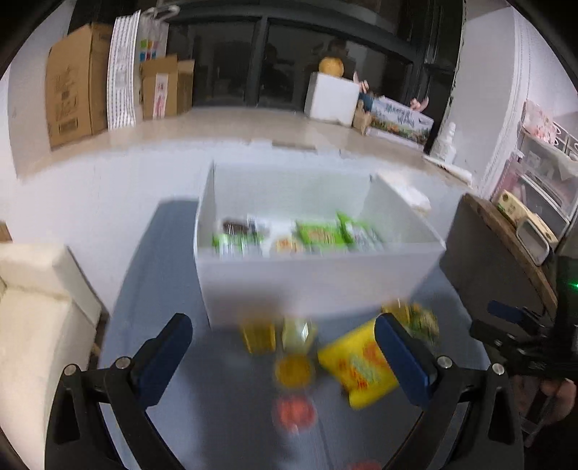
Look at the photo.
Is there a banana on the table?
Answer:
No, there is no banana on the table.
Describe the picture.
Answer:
Black gripper fingers reach over a grey-blue table with a white bin holding green packets, and a yellow packet and small colourful items lying in front of it.
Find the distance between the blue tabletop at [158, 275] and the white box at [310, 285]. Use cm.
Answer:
21 cm.
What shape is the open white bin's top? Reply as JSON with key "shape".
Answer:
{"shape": "rectangular"}
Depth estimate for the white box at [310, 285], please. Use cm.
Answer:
21 cm.
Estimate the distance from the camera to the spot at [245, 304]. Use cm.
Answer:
21 cm.
